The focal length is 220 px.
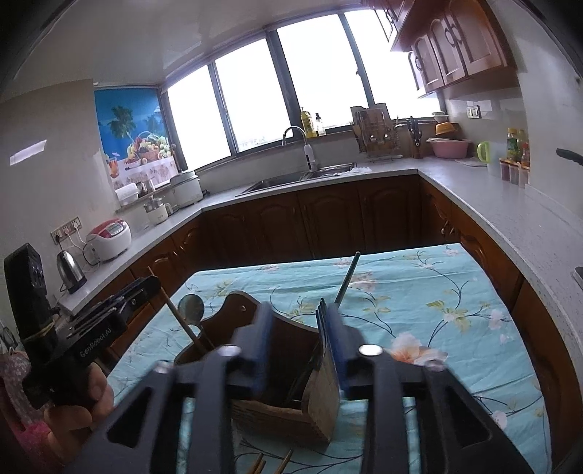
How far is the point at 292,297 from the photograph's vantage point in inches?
17.99

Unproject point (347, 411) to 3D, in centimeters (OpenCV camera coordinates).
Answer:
(6.4, 20.1, 22.2)

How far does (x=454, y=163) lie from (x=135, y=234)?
224.1cm

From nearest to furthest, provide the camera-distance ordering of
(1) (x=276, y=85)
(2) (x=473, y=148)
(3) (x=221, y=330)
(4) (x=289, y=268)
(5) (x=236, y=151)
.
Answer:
(3) (x=221, y=330) < (4) (x=289, y=268) < (2) (x=473, y=148) < (1) (x=276, y=85) < (5) (x=236, y=151)

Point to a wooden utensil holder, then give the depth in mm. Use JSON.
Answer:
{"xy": [323, 397], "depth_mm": 163}

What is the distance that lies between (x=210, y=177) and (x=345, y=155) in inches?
52.11

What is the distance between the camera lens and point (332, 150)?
1.648 meters

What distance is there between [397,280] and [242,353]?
1.323ft

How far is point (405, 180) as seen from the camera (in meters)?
1.080

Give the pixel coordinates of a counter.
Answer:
(510, 212)

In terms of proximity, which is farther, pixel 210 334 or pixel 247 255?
pixel 247 255

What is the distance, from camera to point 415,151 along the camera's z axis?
4.239 ft

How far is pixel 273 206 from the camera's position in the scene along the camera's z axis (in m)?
1.359

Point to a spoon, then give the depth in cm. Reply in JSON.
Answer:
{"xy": [191, 310], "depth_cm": 22.0}

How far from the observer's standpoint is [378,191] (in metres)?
1.155

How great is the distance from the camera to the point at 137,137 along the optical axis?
1.551 m

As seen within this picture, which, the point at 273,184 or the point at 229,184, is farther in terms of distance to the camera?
the point at 229,184

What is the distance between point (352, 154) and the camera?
162.6cm

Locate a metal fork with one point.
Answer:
(348, 277)

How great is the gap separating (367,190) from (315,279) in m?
0.862

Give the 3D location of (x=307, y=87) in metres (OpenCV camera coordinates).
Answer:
(0.101, -1.398, 1.562)
